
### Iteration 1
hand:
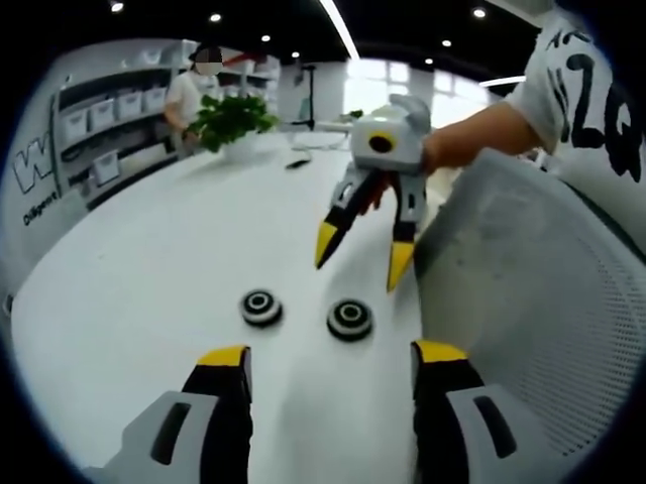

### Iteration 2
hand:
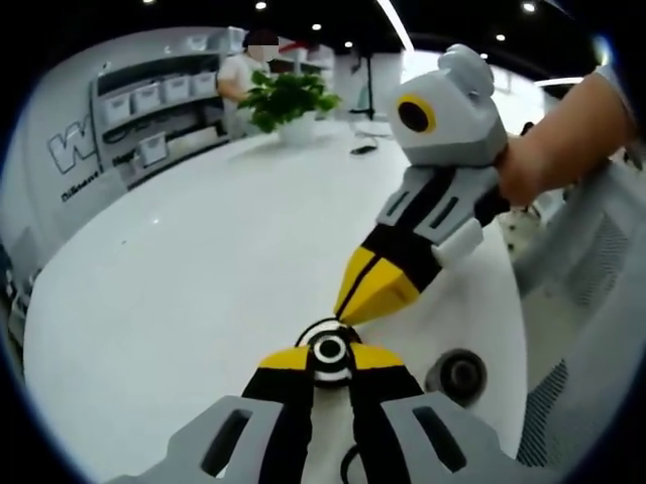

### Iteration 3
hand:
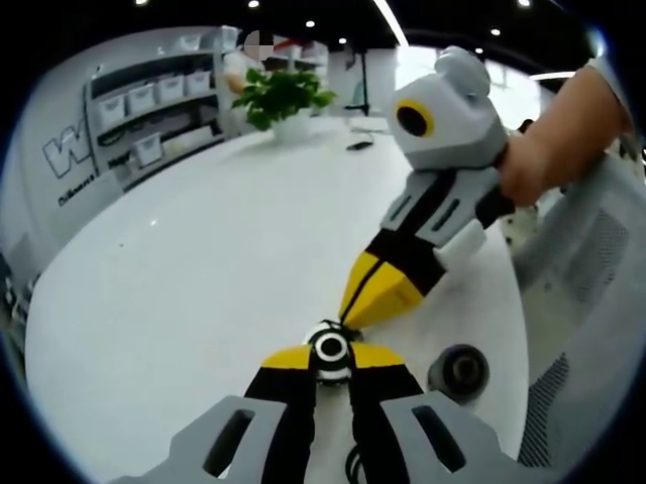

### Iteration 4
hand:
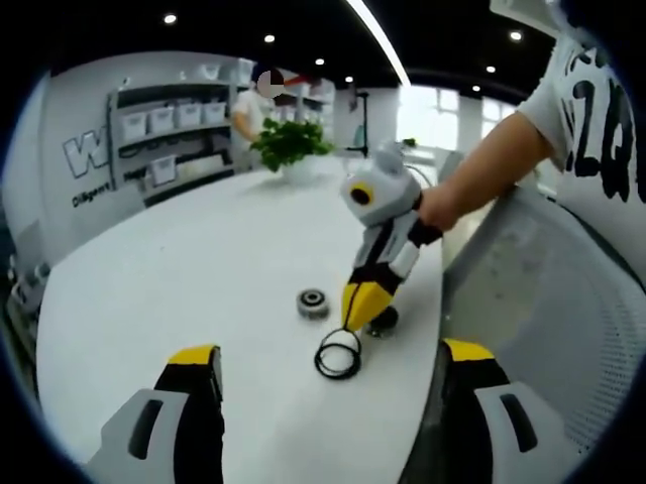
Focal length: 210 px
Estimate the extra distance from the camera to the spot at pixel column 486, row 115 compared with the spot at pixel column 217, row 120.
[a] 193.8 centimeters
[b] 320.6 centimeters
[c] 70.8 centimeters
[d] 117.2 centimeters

d

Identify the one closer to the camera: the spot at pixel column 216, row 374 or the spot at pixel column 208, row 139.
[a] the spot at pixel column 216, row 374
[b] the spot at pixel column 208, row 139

a

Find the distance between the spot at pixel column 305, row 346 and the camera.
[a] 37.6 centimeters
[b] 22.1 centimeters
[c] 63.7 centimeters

b

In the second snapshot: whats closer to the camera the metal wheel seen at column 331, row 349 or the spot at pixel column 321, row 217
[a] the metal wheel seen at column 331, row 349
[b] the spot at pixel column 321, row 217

a

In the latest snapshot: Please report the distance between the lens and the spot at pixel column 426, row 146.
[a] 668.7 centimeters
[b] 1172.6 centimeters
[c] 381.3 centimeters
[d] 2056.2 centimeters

c

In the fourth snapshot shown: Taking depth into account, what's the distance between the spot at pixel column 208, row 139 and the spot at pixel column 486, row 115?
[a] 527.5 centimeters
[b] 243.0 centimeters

a

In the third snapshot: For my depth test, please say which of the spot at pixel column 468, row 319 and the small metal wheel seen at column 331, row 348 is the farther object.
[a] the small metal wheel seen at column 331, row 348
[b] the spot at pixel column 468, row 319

b

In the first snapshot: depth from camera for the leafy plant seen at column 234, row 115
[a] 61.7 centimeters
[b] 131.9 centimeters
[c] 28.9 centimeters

a

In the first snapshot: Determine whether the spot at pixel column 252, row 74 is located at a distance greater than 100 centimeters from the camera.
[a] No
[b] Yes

b

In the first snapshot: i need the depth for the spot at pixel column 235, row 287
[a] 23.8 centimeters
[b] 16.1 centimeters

a

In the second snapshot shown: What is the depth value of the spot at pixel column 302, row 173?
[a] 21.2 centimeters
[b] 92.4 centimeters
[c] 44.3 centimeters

c

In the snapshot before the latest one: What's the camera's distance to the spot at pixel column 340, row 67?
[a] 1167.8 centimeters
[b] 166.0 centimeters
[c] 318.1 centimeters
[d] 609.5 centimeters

c

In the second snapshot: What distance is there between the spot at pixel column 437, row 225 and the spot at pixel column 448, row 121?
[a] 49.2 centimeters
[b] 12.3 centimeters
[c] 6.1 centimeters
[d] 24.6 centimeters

c

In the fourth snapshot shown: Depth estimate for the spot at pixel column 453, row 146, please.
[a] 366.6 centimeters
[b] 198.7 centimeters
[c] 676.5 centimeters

a

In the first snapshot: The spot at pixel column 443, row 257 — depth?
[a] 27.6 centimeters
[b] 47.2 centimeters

a

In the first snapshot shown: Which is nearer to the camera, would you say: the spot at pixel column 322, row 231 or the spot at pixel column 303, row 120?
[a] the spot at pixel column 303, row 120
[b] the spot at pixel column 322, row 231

b

